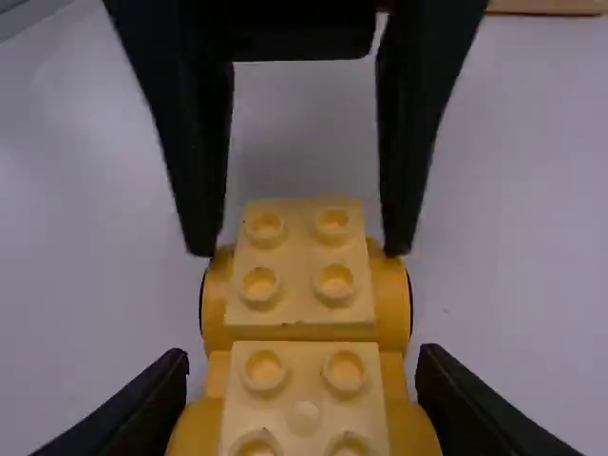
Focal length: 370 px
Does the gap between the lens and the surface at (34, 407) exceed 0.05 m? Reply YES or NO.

YES

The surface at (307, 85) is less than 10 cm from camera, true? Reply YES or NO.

NO

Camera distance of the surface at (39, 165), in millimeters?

Around 192 mm.

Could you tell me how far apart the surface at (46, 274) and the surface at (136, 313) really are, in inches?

Approximately 1.8 in.

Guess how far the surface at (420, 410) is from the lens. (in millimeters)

69 mm or so.

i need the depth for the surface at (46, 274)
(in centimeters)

I'd say 14.5 cm.

